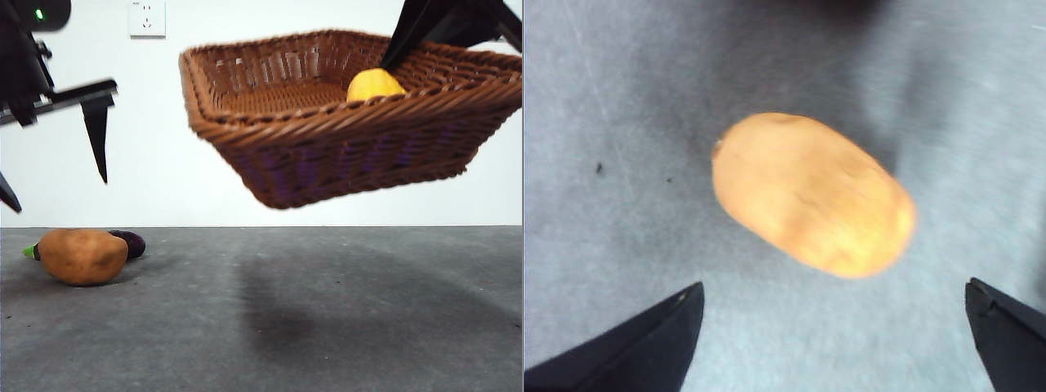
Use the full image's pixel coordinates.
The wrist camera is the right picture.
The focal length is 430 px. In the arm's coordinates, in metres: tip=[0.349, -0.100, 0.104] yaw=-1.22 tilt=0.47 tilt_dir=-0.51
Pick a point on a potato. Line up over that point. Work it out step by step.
Potato: pixel (812, 192)
Where the gripper would land: (769, 249)
Gap right in the picture ≈ 0.006 m
Gap up in the picture ≈ 0.030 m
Picture right, in the arm's axes = (cos(yaw), sin(yaw)) = (cos(-1.22), sin(-1.22)) = (0.344, -0.939)
Picture up, in the arm's axes = (-sin(yaw), cos(yaw)) = (0.939, 0.344)
Move = gap right · picture right + gap up · picture up = 0.006 · (0.344, -0.939) + 0.030 · (0.939, 0.344) = (0.030, 0.005) m
New position = tip + move = (0.349, -0.100) + (0.030, 0.005) = (0.379, -0.095) m
Distance to move = √(0.030² + 0.005²) = 0.030 m
Lined up already (within 0.02 m)? 0.030 ≥ 0.02, so no
